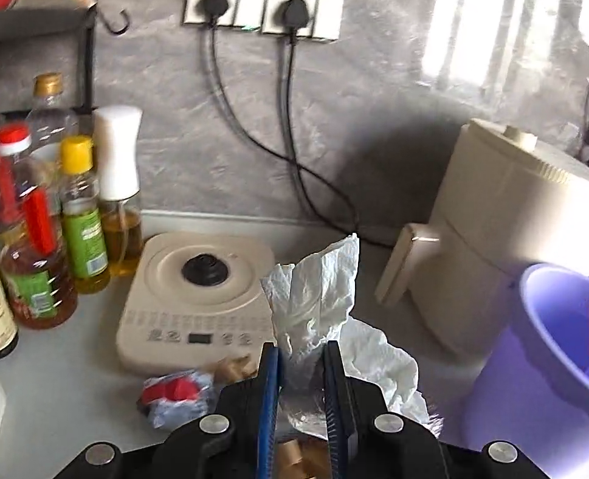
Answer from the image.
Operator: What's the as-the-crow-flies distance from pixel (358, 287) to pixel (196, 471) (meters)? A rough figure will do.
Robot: 0.45 meters
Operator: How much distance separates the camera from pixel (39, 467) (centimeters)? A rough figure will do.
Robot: 21 centimeters
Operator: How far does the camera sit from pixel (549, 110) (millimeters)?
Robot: 473 millimeters
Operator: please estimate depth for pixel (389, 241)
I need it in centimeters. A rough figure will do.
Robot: 56 centimeters
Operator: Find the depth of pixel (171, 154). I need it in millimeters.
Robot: 454 millimeters
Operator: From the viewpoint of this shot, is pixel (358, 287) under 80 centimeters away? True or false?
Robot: true
